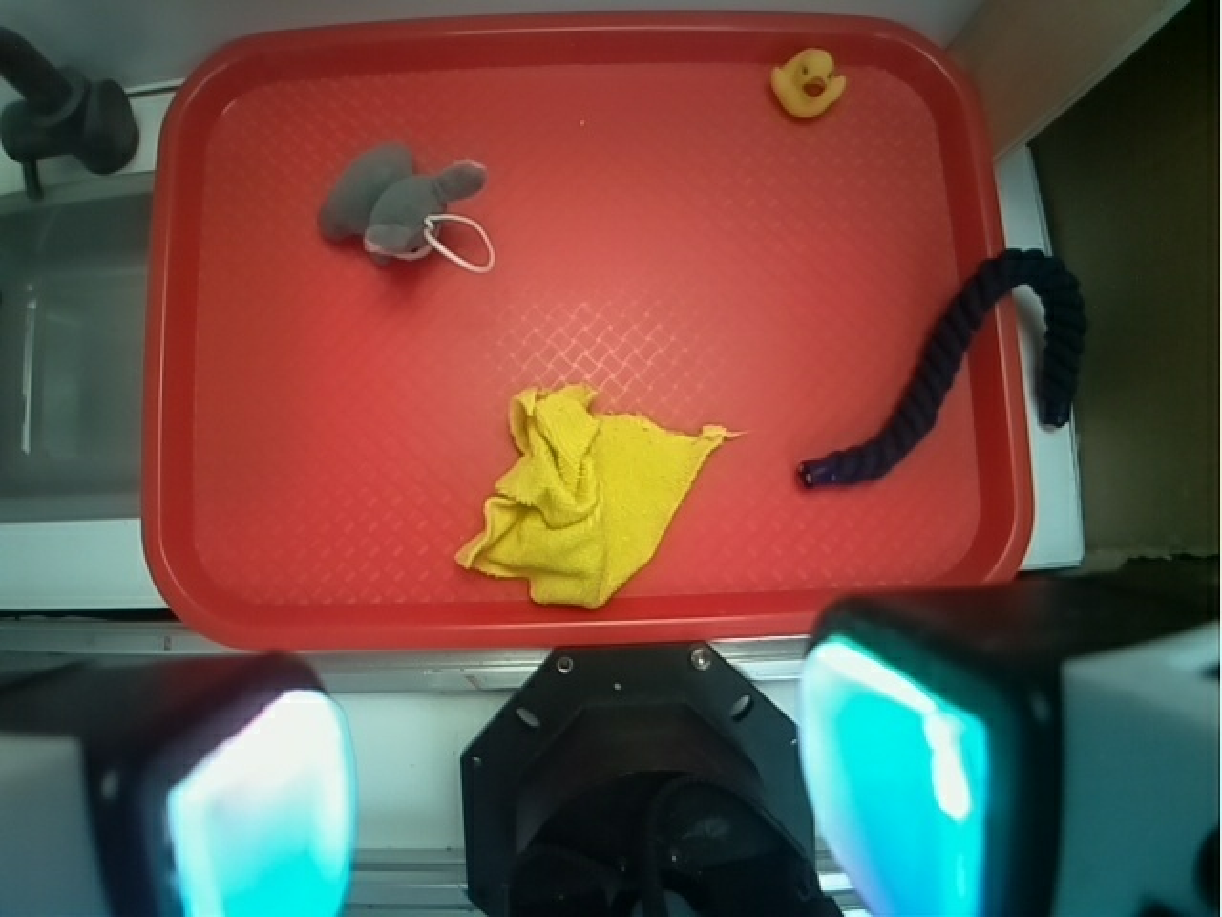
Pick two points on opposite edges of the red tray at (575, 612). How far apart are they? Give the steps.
Physical size ≈ 41.1 cm
Edges: (148, 338), (1015, 324)
Apparent size = √((1015 - 148)² + (338 - 324)²) = 867 px
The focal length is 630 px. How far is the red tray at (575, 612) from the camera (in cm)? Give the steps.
Distance from the camera = focal length × physical size / apparent size = 630 × 41.1 / 867 = 29.9 cm
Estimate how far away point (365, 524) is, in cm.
29.4
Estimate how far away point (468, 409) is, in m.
0.298
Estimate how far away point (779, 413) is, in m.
0.300
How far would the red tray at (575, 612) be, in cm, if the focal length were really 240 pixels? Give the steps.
Distance from the camera = focal length × physical size / apparent size = 240 × 41.1 / 867 = 11.4 cm
